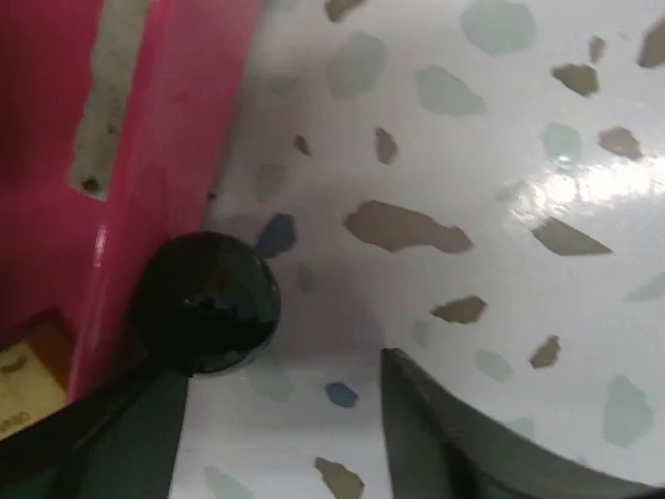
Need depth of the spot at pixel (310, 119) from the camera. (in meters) Its depth is about 0.139 m.
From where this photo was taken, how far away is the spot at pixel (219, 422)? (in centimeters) I'd say 17.2 cm.
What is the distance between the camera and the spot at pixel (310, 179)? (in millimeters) Looks like 144 mm.
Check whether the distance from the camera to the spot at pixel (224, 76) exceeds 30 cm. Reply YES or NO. NO
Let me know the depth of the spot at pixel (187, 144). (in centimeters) Close to 11.7 cm.
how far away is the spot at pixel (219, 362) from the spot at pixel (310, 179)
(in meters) 0.050 m
